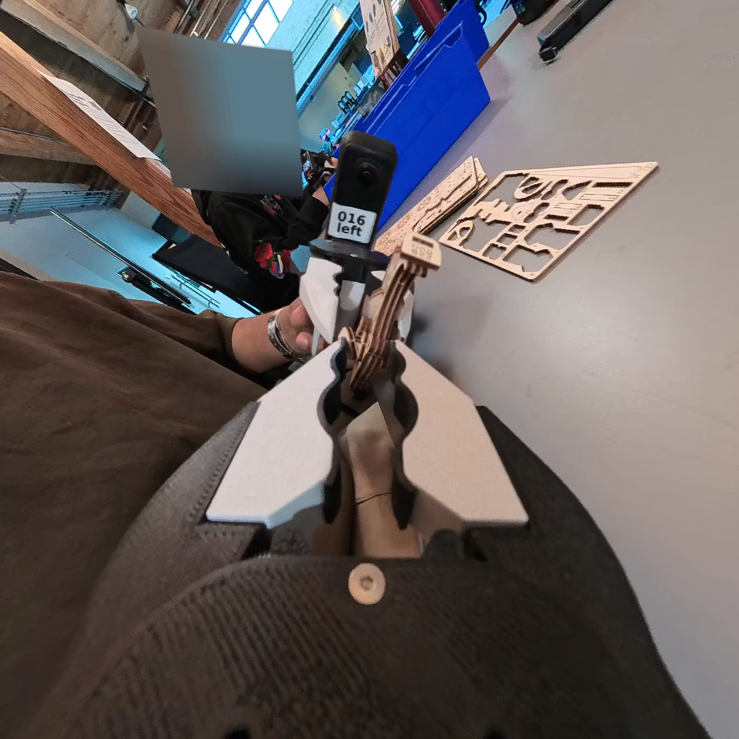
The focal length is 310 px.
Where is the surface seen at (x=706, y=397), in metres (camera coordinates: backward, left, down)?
(-0.112, -0.121, 0.010)

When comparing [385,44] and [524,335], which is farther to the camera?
[385,44]

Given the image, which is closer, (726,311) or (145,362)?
(726,311)

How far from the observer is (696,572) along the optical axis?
0.092 metres

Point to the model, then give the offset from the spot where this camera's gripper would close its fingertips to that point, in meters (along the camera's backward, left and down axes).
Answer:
(383,315), offset (0.005, -0.007, -0.011)

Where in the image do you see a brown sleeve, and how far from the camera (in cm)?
(99,359), 27.7 cm

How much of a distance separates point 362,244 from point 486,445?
0.255 m

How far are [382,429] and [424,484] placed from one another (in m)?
0.304

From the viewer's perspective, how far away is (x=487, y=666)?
1.64 inches

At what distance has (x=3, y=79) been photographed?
1.305 meters

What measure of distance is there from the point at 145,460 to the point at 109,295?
222mm

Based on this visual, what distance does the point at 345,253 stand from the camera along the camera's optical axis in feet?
0.819

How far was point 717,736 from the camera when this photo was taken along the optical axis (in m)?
0.076

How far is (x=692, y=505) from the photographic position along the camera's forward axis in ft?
0.328

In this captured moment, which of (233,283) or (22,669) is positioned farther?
(233,283)

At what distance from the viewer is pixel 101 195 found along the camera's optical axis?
4.483 m

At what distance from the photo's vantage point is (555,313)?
0.588ft

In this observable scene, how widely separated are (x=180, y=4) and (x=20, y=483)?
21.880 ft

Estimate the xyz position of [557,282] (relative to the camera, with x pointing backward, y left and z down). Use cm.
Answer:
(-19.1, -11.6, -5.4)

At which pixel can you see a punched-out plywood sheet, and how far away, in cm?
[551, 216], 22.6 cm

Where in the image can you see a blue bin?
(431, 100)
